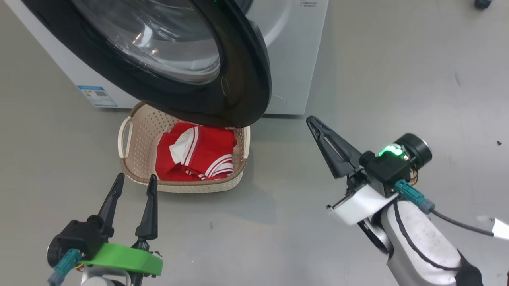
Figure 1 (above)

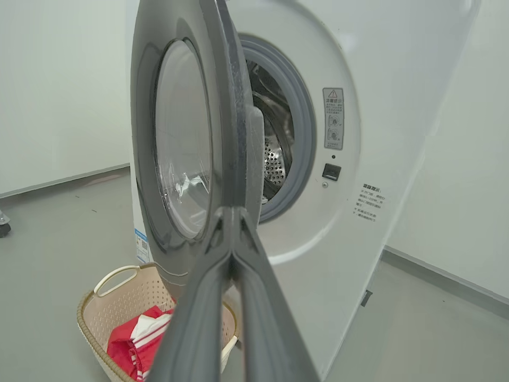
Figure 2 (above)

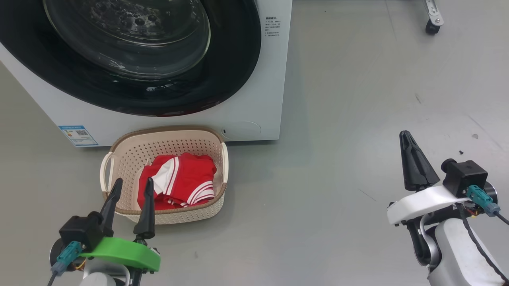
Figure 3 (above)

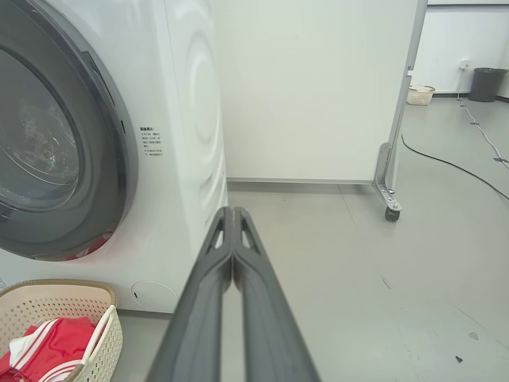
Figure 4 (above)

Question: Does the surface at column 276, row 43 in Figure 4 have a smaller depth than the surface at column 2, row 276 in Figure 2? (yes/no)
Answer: no

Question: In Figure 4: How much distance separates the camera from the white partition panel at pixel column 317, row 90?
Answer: 91 cm

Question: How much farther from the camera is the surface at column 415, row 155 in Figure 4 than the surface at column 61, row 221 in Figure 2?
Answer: 55 cm

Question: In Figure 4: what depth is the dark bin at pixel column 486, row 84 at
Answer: 270 cm

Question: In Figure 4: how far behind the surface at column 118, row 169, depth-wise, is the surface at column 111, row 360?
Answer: 9 cm

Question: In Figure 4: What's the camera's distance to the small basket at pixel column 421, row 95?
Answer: 258 cm

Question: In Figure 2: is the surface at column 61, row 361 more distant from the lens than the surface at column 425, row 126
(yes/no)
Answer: yes

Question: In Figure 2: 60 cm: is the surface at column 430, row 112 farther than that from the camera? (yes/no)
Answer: no

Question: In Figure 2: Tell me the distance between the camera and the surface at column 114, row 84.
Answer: 106 cm

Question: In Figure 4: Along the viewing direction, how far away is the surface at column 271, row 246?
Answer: 83 cm

